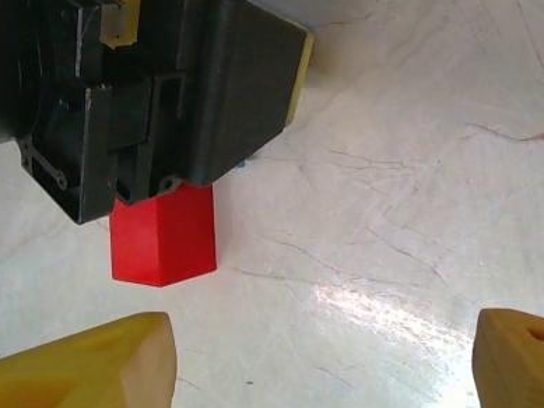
### my fingertips and the red lego at x=164, y=238: how far apart?
a: 14.1 cm
b: 8.1 cm
a

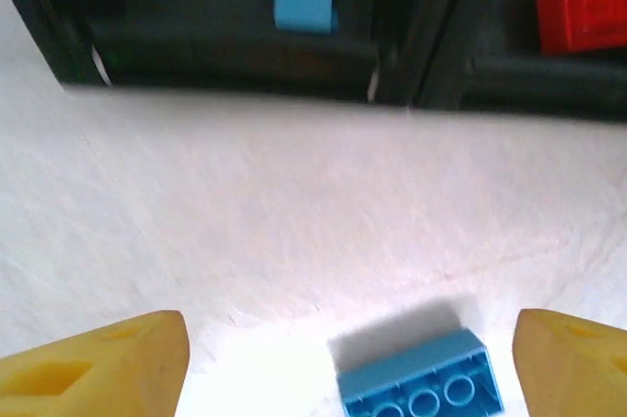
### my fingertips and the blue brick at x=413, y=395: how far apart?
a: 5.0 cm
b: 10.6 cm
b

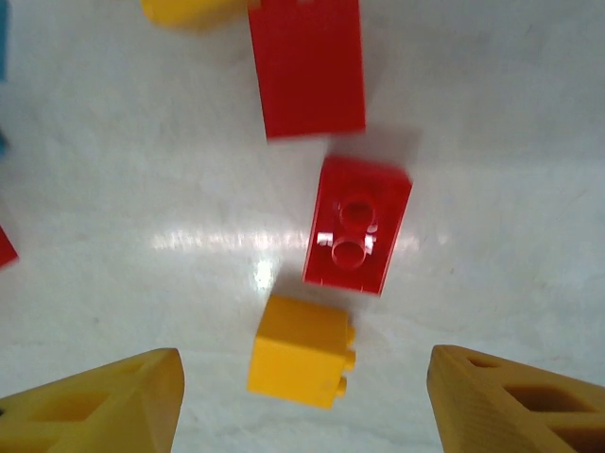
### my fingertips and the yellow brick at x=301, y=352: how far apart?
a: 2.3 cm
b: 10.0 cm
c: 6.1 cm
d: 3.7 cm
c

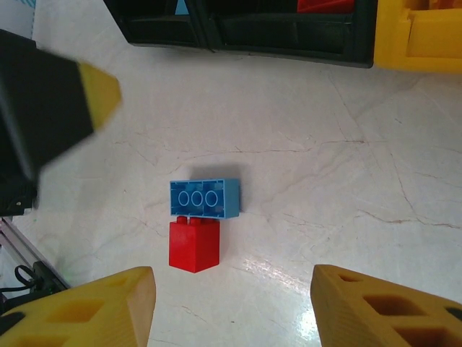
### my fingertips and the red brick at x=195, y=246: how far apart?
a: 14.1 cm
b: 9.2 cm
a

